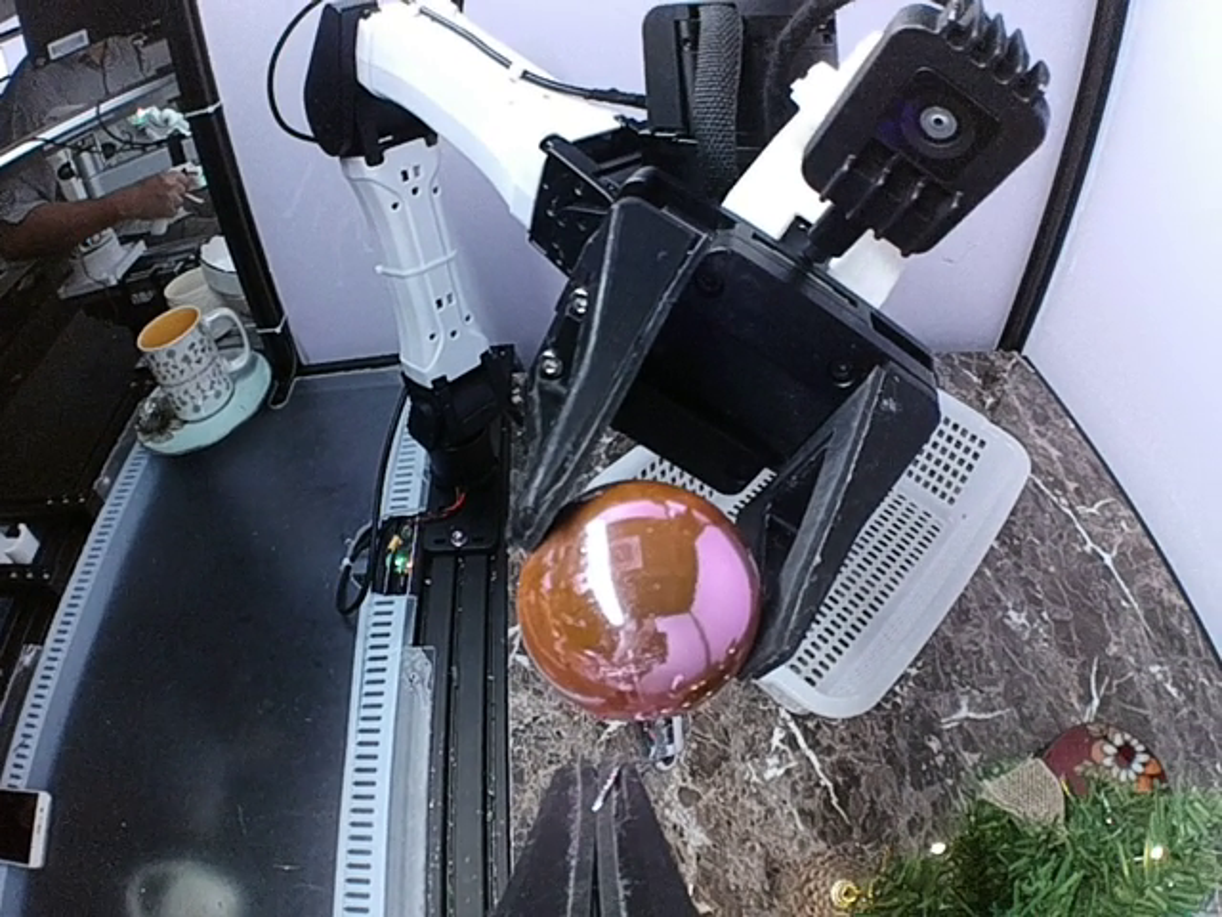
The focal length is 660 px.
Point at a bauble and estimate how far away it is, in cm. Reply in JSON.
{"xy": [640, 598], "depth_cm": 10.9}
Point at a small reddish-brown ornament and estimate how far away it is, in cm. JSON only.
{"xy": [1098, 755], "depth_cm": 39.4}
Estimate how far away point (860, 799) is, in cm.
41.1
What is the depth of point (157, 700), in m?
0.462
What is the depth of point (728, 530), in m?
0.119
